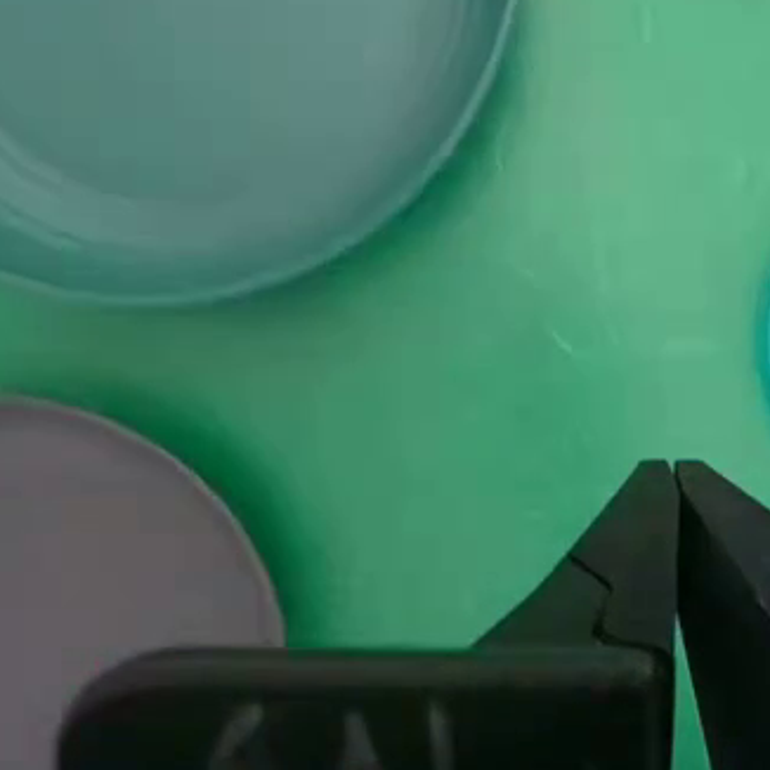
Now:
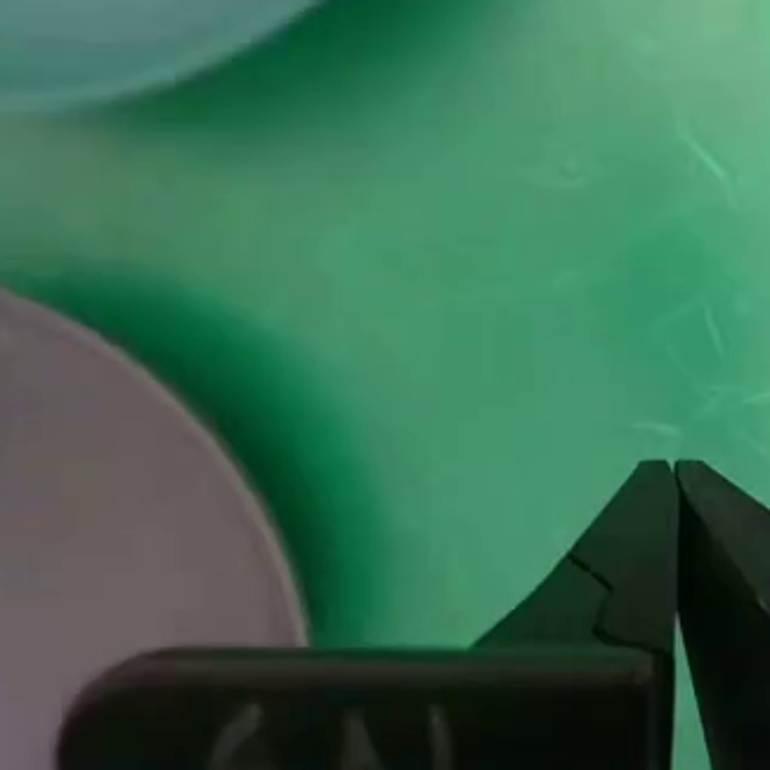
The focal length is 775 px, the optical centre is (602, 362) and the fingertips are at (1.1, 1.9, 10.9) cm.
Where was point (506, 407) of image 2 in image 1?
[432, 499]
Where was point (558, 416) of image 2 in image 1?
[467, 506]
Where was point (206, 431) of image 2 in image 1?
[217, 509]
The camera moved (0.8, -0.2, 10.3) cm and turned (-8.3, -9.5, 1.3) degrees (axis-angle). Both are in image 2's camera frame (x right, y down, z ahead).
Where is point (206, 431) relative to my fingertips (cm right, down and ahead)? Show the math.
Same point in image 1: (217, 509)
Lens distortion: small
Without the rotation = (217, 509) rotated by (8.3, 9.5, -1.3) degrees = (373, 396)
Shift in x = 373 - 206 = 167 px
Pixels from centre = 373 - 602 = -229 px
Depth = (focal length * move right - pixels from centre * move ahead) / shift = (775 * 0.8 - (-229) * 10.3) / 167 = (620 - (-2358.7)) / 167 = 2978.7 / 167 = 17.8 cm
Right of the camera = (x - centre x) * depth / focal length = (206 - 602) * 17.8 / 775 = -9.1 cm
Down from the camera = (y - centre y) * depth / focal length = (431 - 362) * 17.8 / 775 = 1.6 cm
Offset = (right, down, depth) - fingertips = (-9.1, 1.6, 17.8) - (1.1, 1.9, 10.9) = (-10.2, -0.3, 6.9) cm
Would closing now pinch that exact spot? no
